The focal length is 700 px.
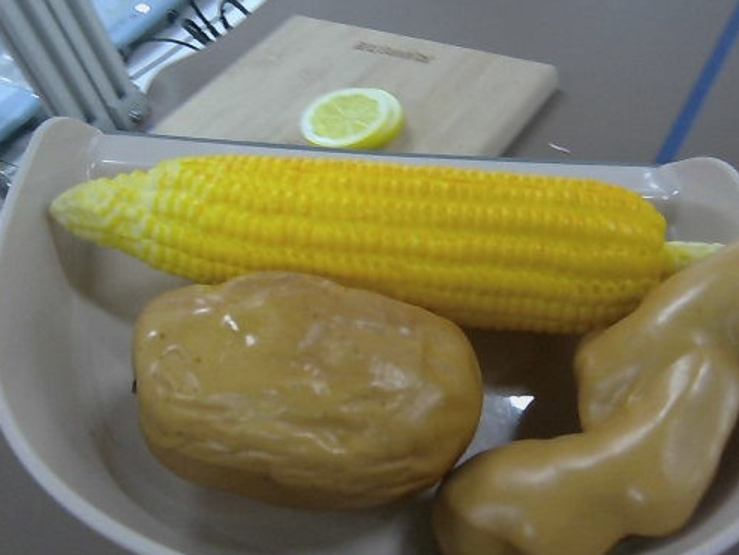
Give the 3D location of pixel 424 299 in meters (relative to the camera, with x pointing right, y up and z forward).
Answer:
(0.015, -0.006, 0.186)

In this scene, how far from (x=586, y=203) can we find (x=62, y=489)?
143 mm

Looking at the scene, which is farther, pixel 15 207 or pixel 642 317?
pixel 15 207

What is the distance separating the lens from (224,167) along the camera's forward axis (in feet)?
0.635

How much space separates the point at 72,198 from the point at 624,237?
0.496ft

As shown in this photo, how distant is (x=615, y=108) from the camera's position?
0.451m

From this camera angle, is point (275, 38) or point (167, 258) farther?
point (275, 38)

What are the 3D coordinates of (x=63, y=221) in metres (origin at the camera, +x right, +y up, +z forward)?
(-0.088, 0.016, 0.201)

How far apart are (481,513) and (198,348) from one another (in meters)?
0.073

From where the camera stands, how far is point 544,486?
0.149 meters

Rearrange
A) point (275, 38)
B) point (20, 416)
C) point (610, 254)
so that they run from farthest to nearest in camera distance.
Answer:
1. point (275, 38)
2. point (610, 254)
3. point (20, 416)

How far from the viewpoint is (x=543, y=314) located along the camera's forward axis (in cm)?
18.8

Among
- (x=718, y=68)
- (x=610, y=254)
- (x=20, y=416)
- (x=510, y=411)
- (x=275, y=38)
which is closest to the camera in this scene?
(x=20, y=416)

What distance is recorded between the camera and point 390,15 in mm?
594

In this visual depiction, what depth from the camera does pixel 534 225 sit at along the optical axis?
0.598 ft

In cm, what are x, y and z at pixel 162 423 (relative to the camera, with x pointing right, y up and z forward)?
(-4.6, -3.2, 15.3)

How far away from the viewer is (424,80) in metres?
0.485

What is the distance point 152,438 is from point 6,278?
66 mm

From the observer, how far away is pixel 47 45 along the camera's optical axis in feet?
1.578

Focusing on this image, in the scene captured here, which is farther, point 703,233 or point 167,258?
point 703,233

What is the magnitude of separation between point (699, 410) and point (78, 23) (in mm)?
482

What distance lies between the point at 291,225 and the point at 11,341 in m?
0.077

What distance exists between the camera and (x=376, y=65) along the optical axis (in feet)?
1.681
